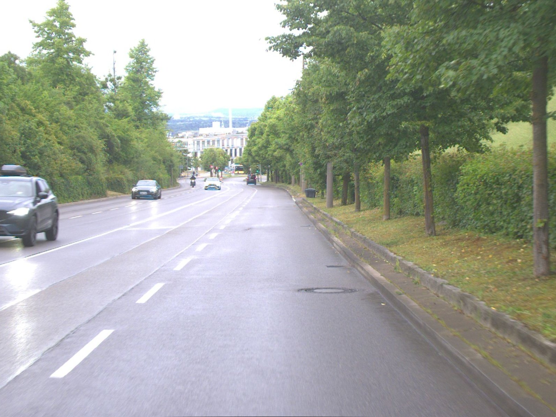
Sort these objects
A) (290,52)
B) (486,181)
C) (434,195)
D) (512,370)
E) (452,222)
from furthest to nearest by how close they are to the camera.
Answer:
1. (434,195)
2. (452,222)
3. (290,52)
4. (486,181)
5. (512,370)

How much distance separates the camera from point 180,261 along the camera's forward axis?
2383cm

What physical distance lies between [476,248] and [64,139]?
50.7 metres

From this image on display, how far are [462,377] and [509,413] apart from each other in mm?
1570

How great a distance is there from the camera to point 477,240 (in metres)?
20.4

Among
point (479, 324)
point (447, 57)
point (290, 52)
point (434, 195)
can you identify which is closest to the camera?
point (479, 324)

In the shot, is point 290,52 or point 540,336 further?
point 290,52

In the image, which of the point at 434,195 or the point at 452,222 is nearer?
the point at 452,222

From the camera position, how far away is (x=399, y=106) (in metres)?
21.5

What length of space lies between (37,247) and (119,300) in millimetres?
12254

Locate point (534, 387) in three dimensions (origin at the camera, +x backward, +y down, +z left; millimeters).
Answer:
(-8377, 1247, -1799)

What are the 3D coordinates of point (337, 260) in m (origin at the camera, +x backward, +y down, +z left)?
(-24.77, 1.06, -1.24)

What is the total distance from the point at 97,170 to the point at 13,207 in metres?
49.8

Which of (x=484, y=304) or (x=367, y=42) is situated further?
(x=367, y=42)

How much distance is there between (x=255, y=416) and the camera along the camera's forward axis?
797 centimetres

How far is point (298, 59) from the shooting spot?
76.9ft

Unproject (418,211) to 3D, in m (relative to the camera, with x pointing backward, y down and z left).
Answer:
(-32.04, 0.08, -3.76)

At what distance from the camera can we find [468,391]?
9122mm

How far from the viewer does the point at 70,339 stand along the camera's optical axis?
11.8 metres

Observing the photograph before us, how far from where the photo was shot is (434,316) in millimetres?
12938

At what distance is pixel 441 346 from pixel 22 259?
13.8 m

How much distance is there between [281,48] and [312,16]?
846 millimetres

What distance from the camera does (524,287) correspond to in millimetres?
13344
